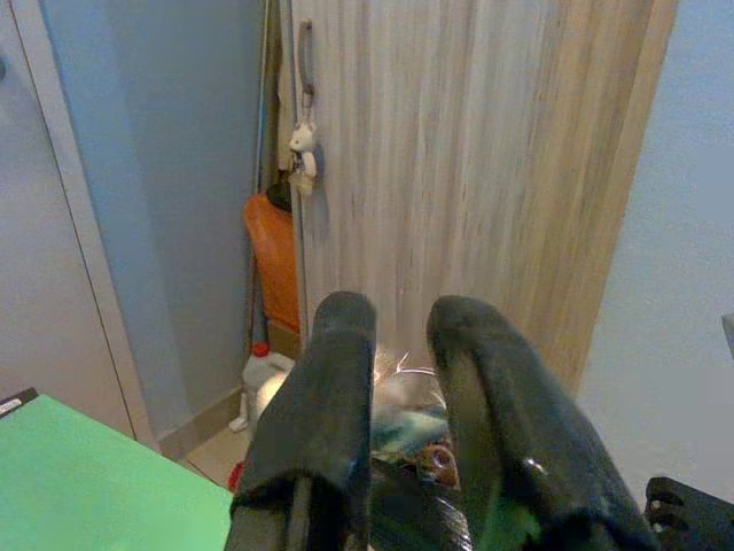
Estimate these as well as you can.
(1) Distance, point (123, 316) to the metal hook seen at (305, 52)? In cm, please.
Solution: 65.3cm.
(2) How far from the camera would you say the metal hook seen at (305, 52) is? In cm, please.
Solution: 74.5cm.
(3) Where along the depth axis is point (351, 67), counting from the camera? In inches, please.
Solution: 27.9in.
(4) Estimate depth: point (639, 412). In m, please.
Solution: 0.459m.
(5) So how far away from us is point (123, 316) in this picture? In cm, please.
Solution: 98.0cm.
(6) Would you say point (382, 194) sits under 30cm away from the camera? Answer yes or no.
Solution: No.
